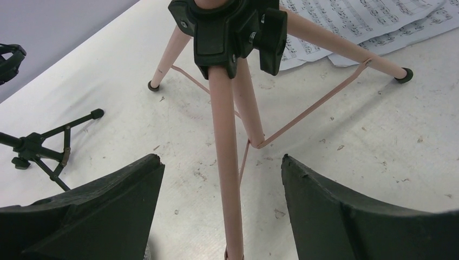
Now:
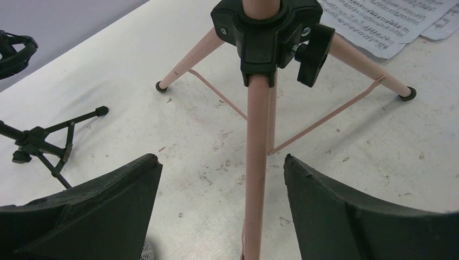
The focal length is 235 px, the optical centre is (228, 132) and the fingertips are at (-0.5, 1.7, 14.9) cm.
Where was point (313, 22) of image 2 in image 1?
[267, 7]
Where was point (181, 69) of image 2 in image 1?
[163, 67]
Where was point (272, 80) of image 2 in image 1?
[230, 71]
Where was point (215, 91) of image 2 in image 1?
[201, 86]
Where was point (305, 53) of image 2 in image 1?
[262, 40]
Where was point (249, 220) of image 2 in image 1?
[227, 214]
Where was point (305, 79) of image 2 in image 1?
[267, 68]
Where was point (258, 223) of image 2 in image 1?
[237, 218]
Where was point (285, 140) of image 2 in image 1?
[276, 130]
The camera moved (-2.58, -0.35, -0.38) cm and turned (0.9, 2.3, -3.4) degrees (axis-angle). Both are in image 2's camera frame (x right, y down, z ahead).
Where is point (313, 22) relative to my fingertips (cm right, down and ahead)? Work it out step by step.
Same point in image 1: (267, 7)
Lens distortion: small
Without the rotation = (267, 7) rotated by (-0.9, -2.3, 3.4) degrees = (264, 15)
Shift in x = 264 − 313 = -49 px
Pixels from centre = 264 − 228 = 36 px
Depth = (focal length × move right − pixels from centre × move ahead) / shift = (235 × (-2.58) − 36 × (-0.38)) / (-49) = (-606.3 − (-13.68)) / (-49) = -592.62 / (-49) = 12.1 cm
Right of the camera = (x − centre x) × depth / focal length = (313 − 228) × 12.1 / 235 = 4.4 cm
Down from the camera = (y − centre y) × depth / focal length = (22 − 132) × 12.1 / 235 = -5.7 cm
From the fingertips = (right, down, depth) − fingertips = (4.4, -5.7, 12.1) − (-0.5, 1.7, 14.9) = (4.9, -7.4, -2.8) cm
Between the fingers? no
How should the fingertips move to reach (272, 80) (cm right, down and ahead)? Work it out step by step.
Same point in image 1: (230, 71)
Lens distortion: small
Without the rotation = (230, 71) rotated by (-0.9, -2.3, 3.4) degrees = (224, 75)
Shift in x = 224 − 272 = -48 px
Pixels from centre = 224 − 228 = -4 px
Depth = (focal length × move right − pixels from centre × move ahead) / shift = (235 × (-2.58) − (-4) × (-0.38)) / (-48) = (-606.3 − 1.52) / (-48) = -607.82 / (-48) = 12.7 cm
Right of the camera = (x − centre x) × depth / focal length = (272 − 228) × 12.7 / 235 = 2.4 cm
Down from the camera = (y − centre y) × depth / focal length = (80 − 132) × 12.7 / 235 = -2.8 cm
From the fingertips = (right, down, depth) − fingertips = (2.4, -2.8, 12.7) − (-0.5, 1.7, 14.9) = (2.9, -4.5, -2.2) cm
Between the fingers? no
